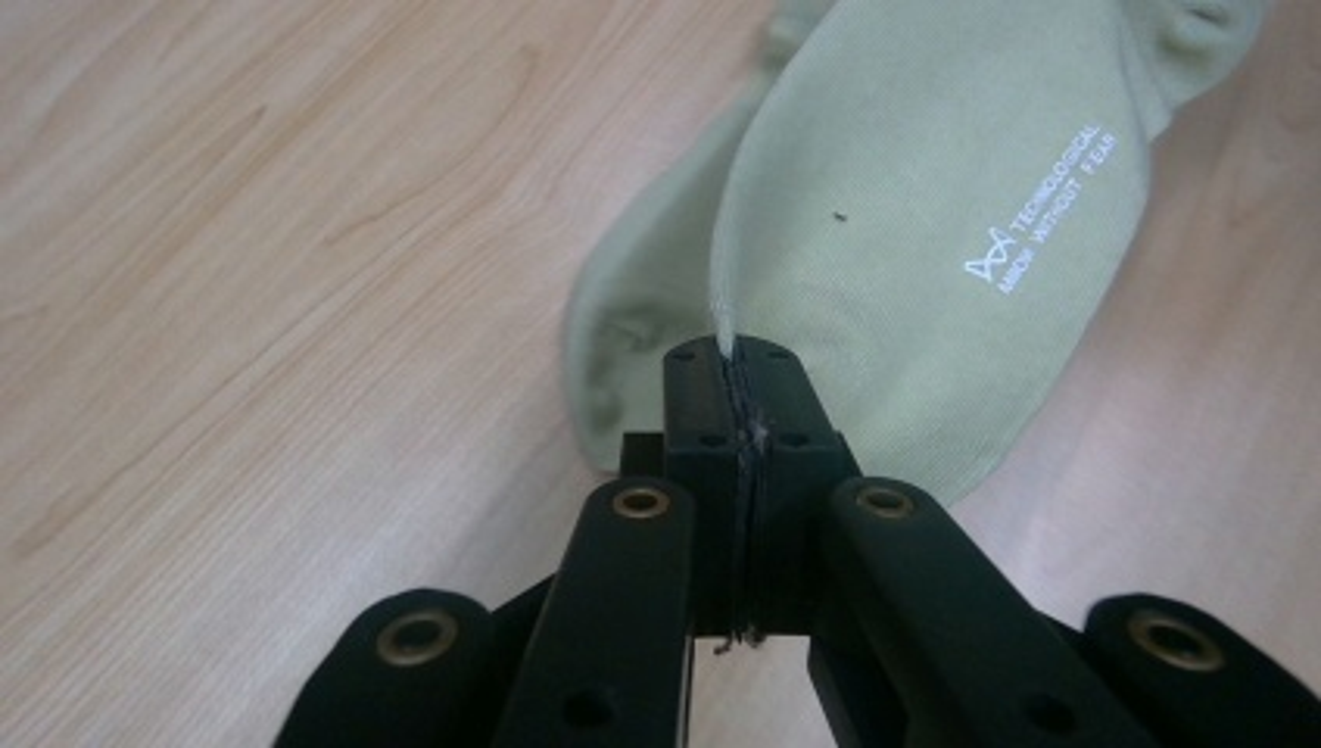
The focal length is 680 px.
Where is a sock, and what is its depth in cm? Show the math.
Location: (933, 201)
Edges: (785, 76), (1117, 267)
Apparent size = √((1117 - 785)² + (267 - 76)²) = 383 px
Physical size ≈ 6.8 cm
Distance from the camera = focal length · physical size / apparent size = 680 · 6.8 / 383 = 12.1 cm
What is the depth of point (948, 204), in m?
0.119
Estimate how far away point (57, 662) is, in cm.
17.6
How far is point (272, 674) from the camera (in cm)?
17.2
